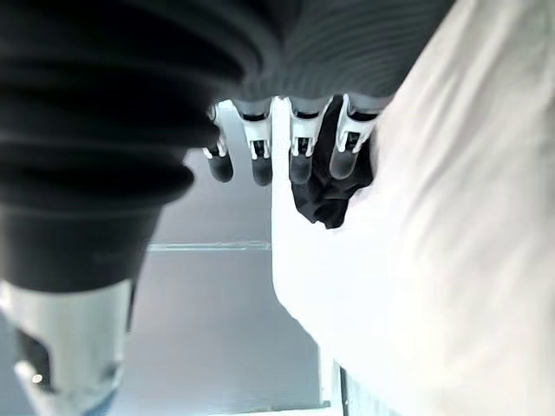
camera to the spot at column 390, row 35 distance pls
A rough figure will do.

About 7 cm.

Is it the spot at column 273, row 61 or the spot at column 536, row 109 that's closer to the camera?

I'd say the spot at column 273, row 61.

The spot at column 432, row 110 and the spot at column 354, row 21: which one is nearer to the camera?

The spot at column 354, row 21 is closest.

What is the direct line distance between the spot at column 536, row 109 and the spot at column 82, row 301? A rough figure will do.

It's about 21 cm.

